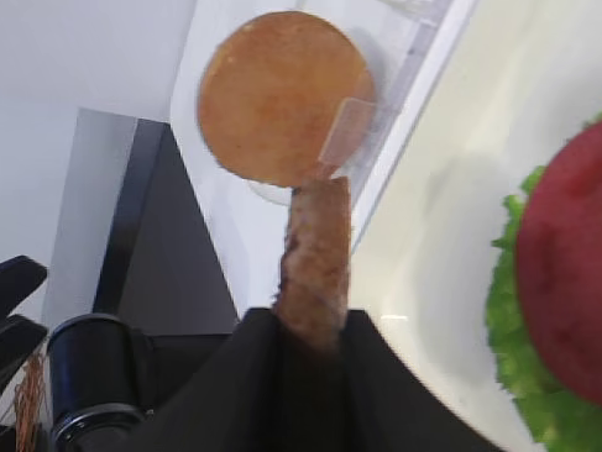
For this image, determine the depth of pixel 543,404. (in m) 0.196 m
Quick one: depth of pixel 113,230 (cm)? 88.1 cm
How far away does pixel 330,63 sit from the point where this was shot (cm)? 30.9 cm
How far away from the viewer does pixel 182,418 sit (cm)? 7.7 cm
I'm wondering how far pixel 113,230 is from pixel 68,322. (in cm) 43.3 cm
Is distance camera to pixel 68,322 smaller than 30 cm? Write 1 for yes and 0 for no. 0
